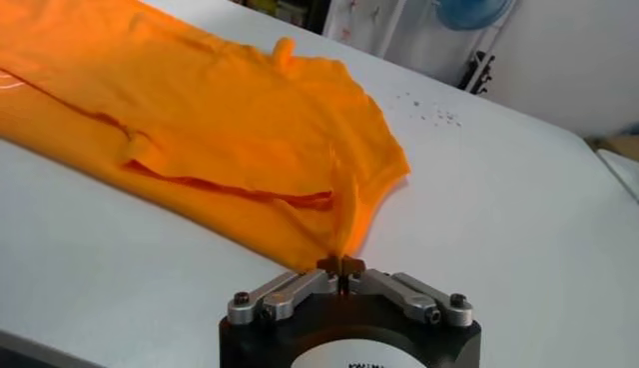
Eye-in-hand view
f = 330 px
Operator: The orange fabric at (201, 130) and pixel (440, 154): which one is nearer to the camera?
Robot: the orange fabric at (201, 130)
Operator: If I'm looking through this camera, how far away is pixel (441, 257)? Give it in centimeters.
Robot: approximately 27.0 cm
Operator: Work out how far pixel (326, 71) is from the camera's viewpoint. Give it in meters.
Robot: approximately 0.455 m
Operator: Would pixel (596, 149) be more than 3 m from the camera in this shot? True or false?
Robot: false
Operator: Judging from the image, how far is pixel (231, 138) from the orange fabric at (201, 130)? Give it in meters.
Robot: approximately 0.028 m
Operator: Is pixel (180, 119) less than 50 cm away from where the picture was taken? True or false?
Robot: true
